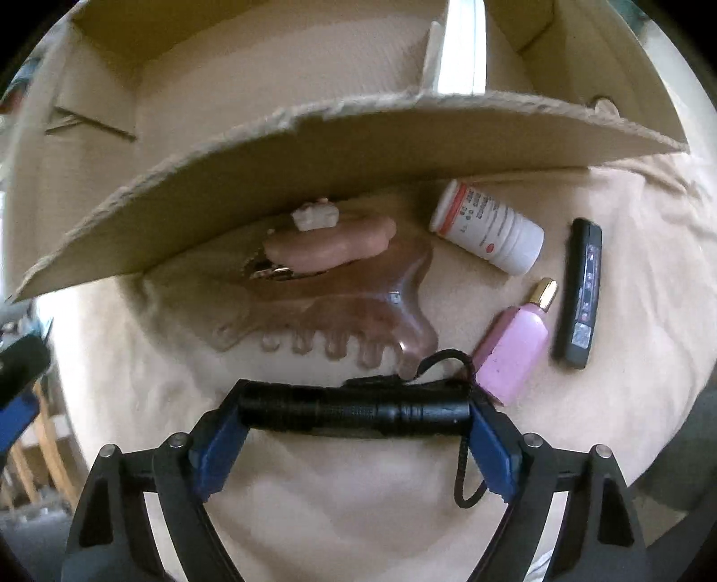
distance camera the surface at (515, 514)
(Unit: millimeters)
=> Roughly 44 mm.
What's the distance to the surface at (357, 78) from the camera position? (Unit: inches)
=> Around 5.8 in.
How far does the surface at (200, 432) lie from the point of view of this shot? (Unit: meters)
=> Depth: 0.075 m.
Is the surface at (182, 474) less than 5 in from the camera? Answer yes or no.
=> yes
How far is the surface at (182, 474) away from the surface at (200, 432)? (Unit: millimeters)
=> approx 20 mm
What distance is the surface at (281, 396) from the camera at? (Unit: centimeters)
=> Maybe 9.9 cm.
